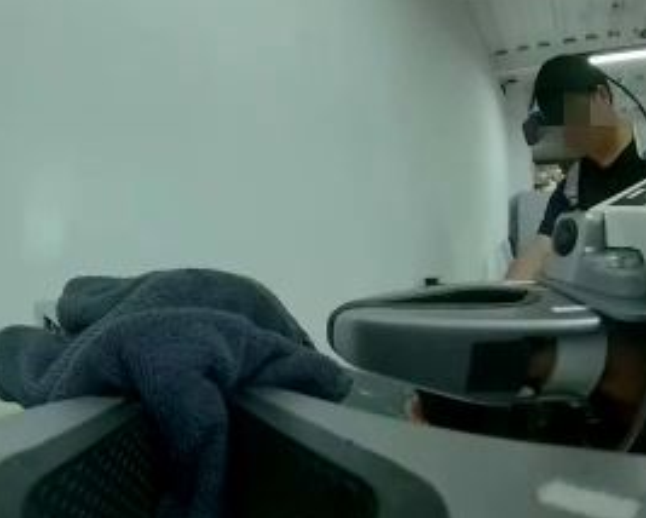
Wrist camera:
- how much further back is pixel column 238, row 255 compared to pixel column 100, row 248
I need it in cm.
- 20.7cm.
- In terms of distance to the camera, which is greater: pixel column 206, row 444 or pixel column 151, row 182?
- Pixel column 151, row 182.
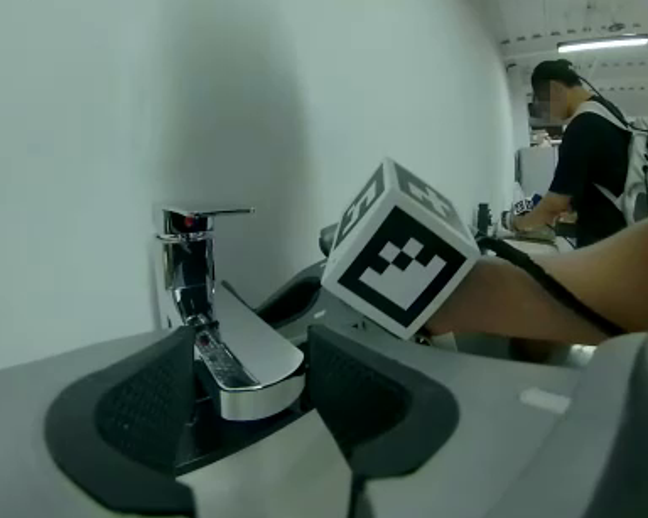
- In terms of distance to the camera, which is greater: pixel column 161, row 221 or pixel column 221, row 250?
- Pixel column 221, row 250.
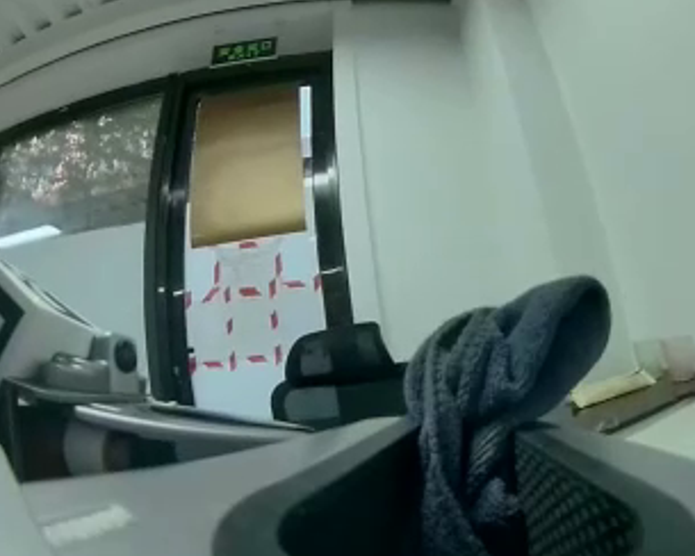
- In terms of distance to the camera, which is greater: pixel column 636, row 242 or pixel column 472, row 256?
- Pixel column 472, row 256.
